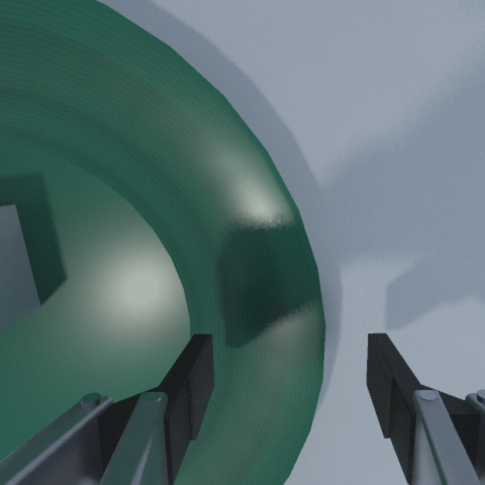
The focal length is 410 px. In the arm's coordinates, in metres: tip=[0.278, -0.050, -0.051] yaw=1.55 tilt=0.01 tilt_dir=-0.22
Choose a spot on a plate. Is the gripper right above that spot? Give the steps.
Plate: pixel (138, 240)
Where the gripper would land: (290, 345)
Gap right in the image ≈ -0.062 m
Gap up in the image ≈ 0.040 m
Image right, in the arm's axes = (cos(yaw), sin(yaw)) = (cos(1.55), sin(1.55)) = (0.021, 1.000)
Image up, in the arm's axes = (-sin(yaw), cos(yaw)) = (-1.000, 0.021)
Move = gap right × image right + gap up × image up = -0.062 × (0.021, 1.000) + 0.040 × (-1.000, 0.021) = (-0.041, -0.061) m
Target = tip + move = (0.278, -0.050) + (-0.041, -0.061) = (0.237, -0.111) m
Distance to move = √((-0.041)² + (-0.061)²) = 0.073 m
Lined up (within 0.02 m)? 0.073 ≥ 0.02, so no
